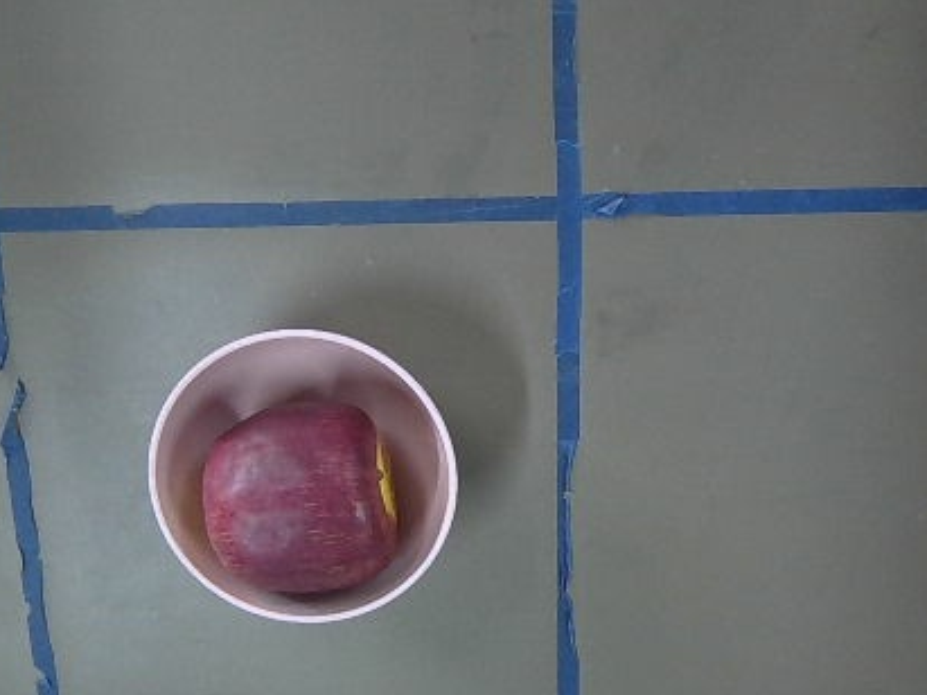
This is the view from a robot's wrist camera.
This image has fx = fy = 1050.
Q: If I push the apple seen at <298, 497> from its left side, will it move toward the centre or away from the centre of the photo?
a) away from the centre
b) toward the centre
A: b)
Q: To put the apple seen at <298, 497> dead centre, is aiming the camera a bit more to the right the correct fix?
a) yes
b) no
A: b)
